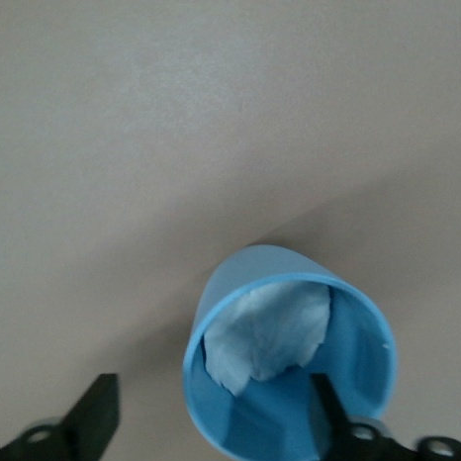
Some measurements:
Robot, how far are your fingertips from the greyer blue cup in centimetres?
2.9 cm

